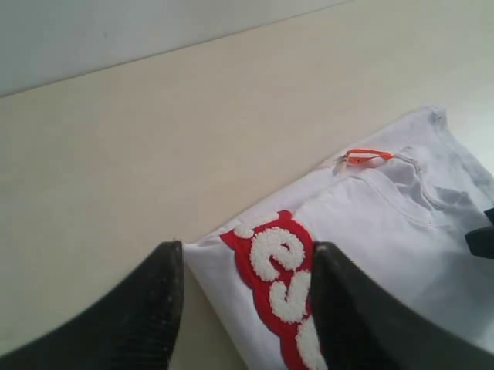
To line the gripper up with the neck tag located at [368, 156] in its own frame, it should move 13.1 centimetres right and 6.1 centimetres down.
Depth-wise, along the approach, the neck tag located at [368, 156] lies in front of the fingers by 28.8 centimetres.
